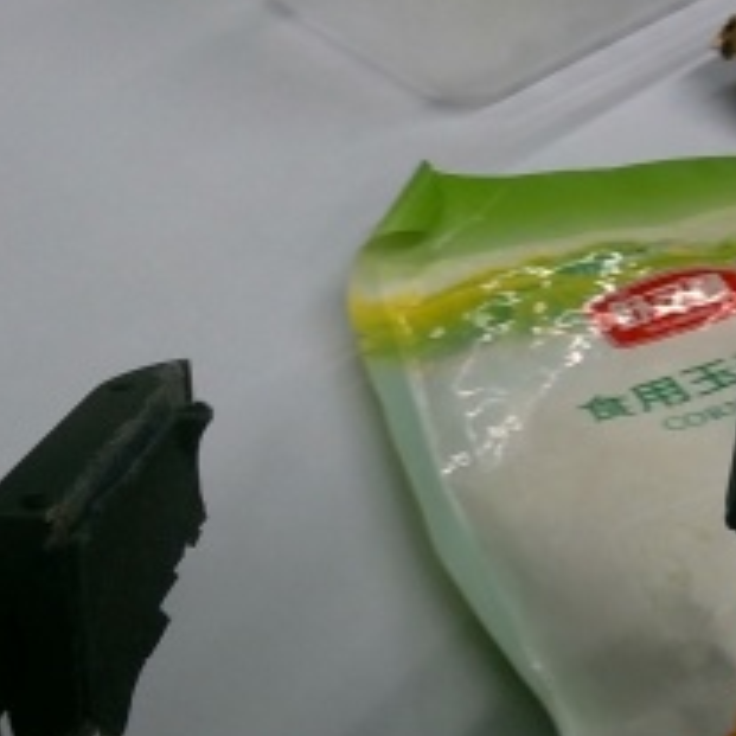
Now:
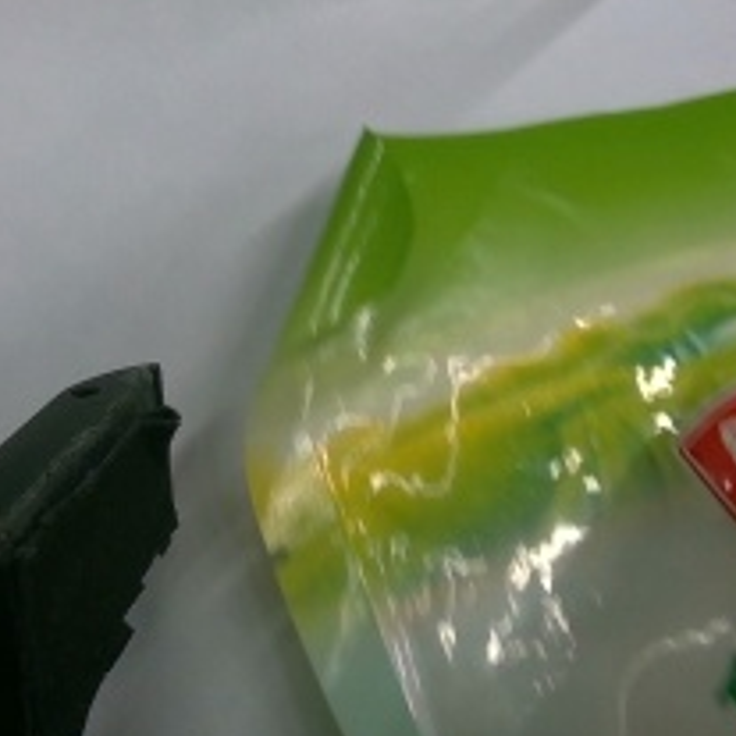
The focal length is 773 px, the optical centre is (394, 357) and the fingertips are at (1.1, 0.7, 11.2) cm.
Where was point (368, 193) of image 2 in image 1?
[418, 195]
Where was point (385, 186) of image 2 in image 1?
[428, 189]
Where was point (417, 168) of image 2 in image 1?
[454, 189]
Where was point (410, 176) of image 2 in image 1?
[448, 192]
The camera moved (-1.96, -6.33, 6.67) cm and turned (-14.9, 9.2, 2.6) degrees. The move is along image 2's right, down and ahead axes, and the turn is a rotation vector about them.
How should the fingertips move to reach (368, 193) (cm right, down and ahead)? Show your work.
Match in image 1: (418, 195)
Lens distortion: small
Corrected for the turn = (418, 195) rotated by (14.9, -9.2, -2.6) degrees = (276, -34)
Shift in y = -34 - 193 = -227 px
Pixels from centre = -34 - 357 = -391 px
Depth = (focal length × move down - pixels from centre × move ahead) / shift = (773 × (-6.33) - (-391) × 6.67) / (-227) = (-4893.09 - (-2607.97)) / (-227) = -2285.12 / (-227) = 10.1 cm
Right of the camera = (x - centre x) × depth / focal length = (368 - 394) × 10.1 / 773 = -0.3 cm
Down from the camera = (y - centre y) × depth / focal length = (193 - 357) × 10.1 / 773 = -2.1 cm
Offset = (right, down, depth) - fingertips = (-0.3, -2.1, 10.1) - (1.1, 0.7, 11.2) = (-1.4, -2.8, -1.1) cm
Is that point where the fingertips would close? no
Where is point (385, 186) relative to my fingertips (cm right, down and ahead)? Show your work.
Match in image 1: (428, 189)
Lens distortion: small
Corrected for the turn = (428, 189) rotated by (14.9, -9.2, -2.6) degrees = (287, -41)
Shift in y = -41 - 186 = -227 px
Pixels from centre = -41 - 357 = -398 px
Depth = (focal length × move down - pixels from centre × move ahead) / shift = (773 × (-6.33) - (-398) × 6.67) / (-227) = (-4893.09 - (-2654.66)) / (-227) = -2238.43 / (-227) = 9.9 cm
Right of the camera = (x - centre x) × depth / focal length = (385 - 394) × 9.9 / 773 = -0.1 cm
Down from the camera = (y - centre y) × depth / focal length = (186 - 357) × 9.9 / 773 = -2.2 cm
Offset = (right, down, depth) - fingertips = (-0.1, -2.2, 9.9) - (1.1, 0.7, 11.2) = (-1.2, -2.9, -1.3) cm
Is that point where the fingertips would close? no
